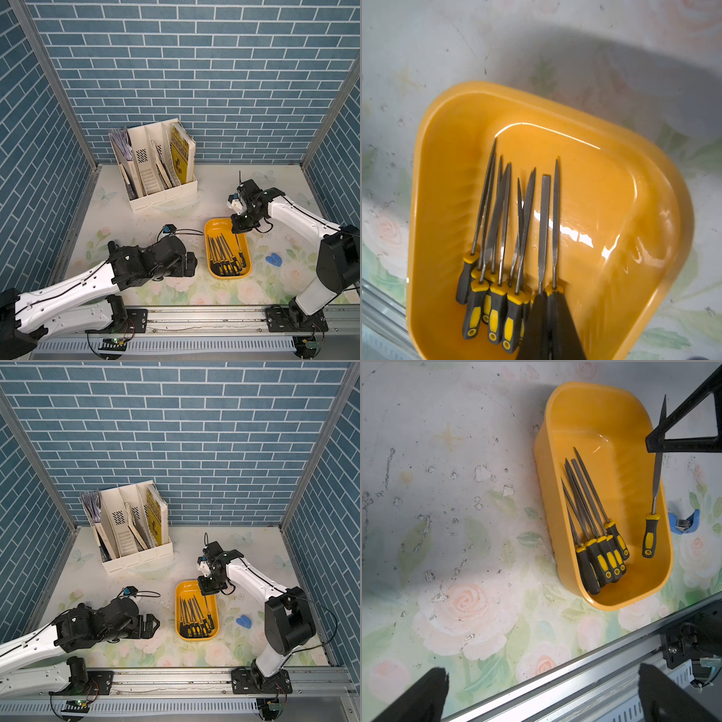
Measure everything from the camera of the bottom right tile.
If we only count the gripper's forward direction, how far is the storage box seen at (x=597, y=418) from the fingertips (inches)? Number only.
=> 10
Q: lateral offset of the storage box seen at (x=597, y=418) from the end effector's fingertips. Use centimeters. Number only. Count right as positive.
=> 7
